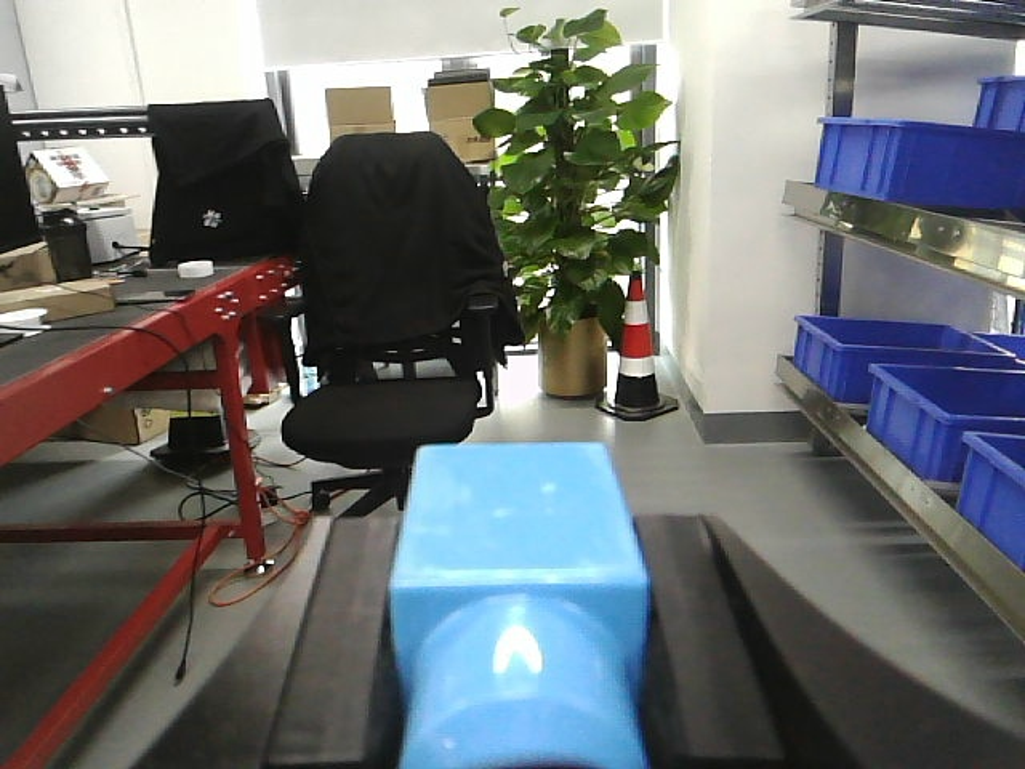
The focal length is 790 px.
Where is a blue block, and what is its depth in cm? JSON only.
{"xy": [521, 577], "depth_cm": 8.4}
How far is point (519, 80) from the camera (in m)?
2.942
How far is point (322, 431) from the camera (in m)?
1.973
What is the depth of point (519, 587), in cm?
8.3
